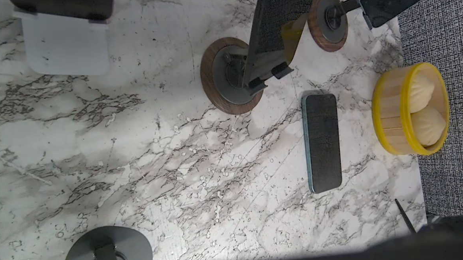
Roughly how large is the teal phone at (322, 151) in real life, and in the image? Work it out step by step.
Actual size: about 14.5 cm
Edges: (318, 94), (325, 190)
Size in pixels = sqrt((325 - 318)^2 + (190 - 94)^2) = 96 px
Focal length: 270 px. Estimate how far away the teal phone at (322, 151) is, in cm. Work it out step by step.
Distance = focal length * actual size / size in pixels = 270 * 14.5 / 96 = 40.8 cm
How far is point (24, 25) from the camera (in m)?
0.234
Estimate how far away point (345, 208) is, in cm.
46.6
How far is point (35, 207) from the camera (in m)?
0.242
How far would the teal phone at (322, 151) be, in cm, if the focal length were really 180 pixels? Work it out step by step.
Distance = focal length * actual size / size in pixels = 180 * 14.5 / 96 = 27.2 cm
